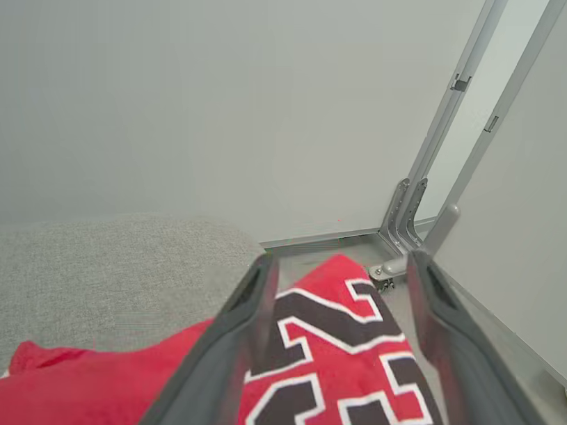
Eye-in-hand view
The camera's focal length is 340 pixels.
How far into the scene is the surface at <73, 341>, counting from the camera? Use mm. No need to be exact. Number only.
227

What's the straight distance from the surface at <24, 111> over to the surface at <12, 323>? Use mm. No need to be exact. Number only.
348

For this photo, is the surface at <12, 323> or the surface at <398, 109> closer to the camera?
surface at <12, 323>

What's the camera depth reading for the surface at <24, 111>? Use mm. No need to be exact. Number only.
469

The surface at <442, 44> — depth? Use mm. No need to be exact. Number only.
624

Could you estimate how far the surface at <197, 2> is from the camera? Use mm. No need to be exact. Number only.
460

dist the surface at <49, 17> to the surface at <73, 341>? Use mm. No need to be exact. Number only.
384

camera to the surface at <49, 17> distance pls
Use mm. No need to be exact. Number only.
418

